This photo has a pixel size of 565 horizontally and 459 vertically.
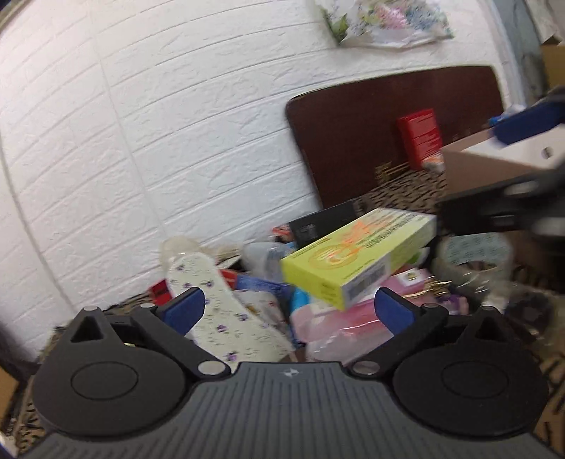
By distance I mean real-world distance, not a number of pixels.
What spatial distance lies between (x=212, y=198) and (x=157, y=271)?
10.08 inches

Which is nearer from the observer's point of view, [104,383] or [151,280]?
[104,383]

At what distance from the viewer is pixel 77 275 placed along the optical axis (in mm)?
592

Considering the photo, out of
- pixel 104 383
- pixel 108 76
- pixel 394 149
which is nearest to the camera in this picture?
pixel 104 383

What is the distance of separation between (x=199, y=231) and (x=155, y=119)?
1.033 feet

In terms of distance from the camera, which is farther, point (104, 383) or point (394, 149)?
point (394, 149)

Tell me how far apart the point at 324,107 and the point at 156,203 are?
50.3 centimetres

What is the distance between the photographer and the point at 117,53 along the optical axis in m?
0.461

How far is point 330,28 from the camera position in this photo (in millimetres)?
581

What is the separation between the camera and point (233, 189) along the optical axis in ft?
2.158

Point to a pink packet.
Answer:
[332, 325]

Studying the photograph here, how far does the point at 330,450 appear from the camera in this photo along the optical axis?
36 mm

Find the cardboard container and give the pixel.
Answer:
(494,166)

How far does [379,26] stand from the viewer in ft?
1.842

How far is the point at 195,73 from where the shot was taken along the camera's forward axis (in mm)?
543

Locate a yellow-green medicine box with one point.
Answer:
(360, 260)

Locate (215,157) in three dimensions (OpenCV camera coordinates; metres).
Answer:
(-0.181, -0.187, 0.623)

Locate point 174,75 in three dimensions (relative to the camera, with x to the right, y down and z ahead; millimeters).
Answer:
(-284, -392, 530)

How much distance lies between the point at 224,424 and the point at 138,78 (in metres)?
0.729

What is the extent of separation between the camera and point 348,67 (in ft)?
2.072
